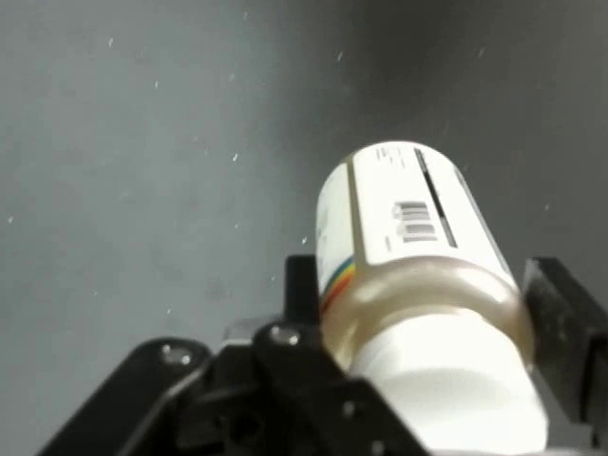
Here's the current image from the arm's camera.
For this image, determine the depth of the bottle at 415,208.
6.8 in.
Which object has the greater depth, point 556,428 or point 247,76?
Point 556,428.
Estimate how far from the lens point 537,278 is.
6.2 in.
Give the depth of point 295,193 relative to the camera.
14.4 in.
